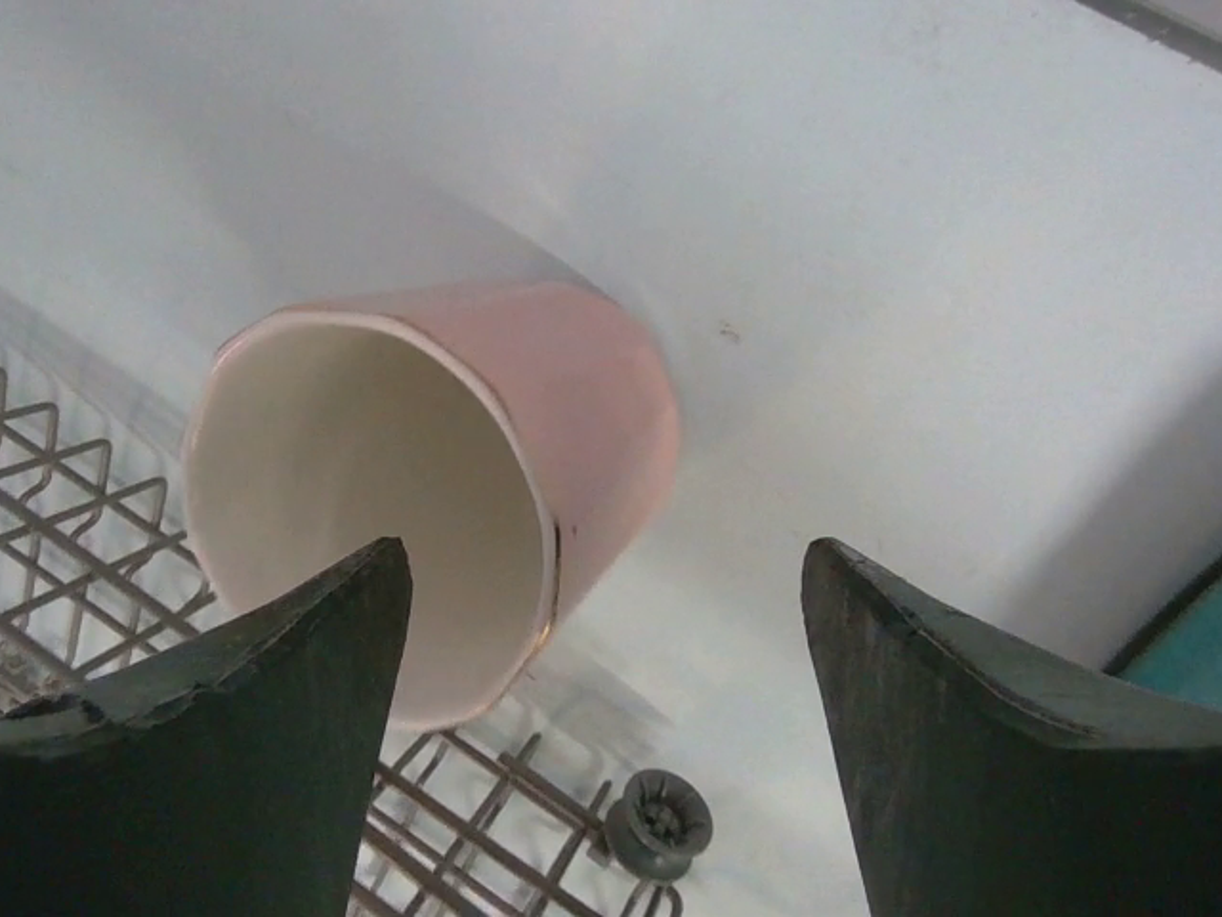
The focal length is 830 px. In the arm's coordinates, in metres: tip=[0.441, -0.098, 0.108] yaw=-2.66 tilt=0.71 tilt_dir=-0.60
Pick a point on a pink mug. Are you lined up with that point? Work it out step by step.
Pink mug: pixel (338, 444)
Going straight down, the gripper lands at: (602, 558)
Gap right in the image ~ -0.069 m
Gap up in the image ~ 0.012 m
Image right, in the arm's axes = (cos(yaw), sin(yaw)) = (cos(-2.66), sin(-2.66)) = (-0.886, -0.463)
Image up, in the arm's axes = (-sin(yaw), cos(yaw)) = (0.463, -0.886)
Move = gap right * image right + gap up * image up = -0.069 * (-0.886, -0.463) + 0.012 * (0.463, -0.886) = (0.067, 0.021) m
New position = tip + move = (0.441, -0.098) + (0.067, 0.021) = (0.508, -0.077) m
Distance to move = sqrt(0.067**2 + 0.021**2) = 0.070 m
Lined up (within 0.02 m)? 0.070 >= 0.02, so no
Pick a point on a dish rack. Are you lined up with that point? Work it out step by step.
Dish rack: pixel (23, 562)
Going straight down, the gripper lands at: (602, 558)
Gap right in the image ~ -0.314 m
Gap up in the image ~ -0.080 m
Image right, in the arm's axes = (cos(yaw), sin(yaw)) = (cos(-2.66), sin(-2.66)) = (-0.886, -0.463)
Image up, in the arm's axes = (-sin(yaw), cos(yaw)) = (0.463, -0.886)
Move = gap right * image right + gap up * image up = -0.314 * (-0.886, -0.463) + (-0.080) * (0.463, -0.886) = (0.241, 0.216) m
New position = tip + move = (0.441, -0.098) + (0.241, 0.216) = (0.682, 0.118) m
Distance to move = sqrt(0.241**2 + 0.216**2) = 0.324 m
Lined up (within 0.02 m)? 0.324 >= 0.02, so no
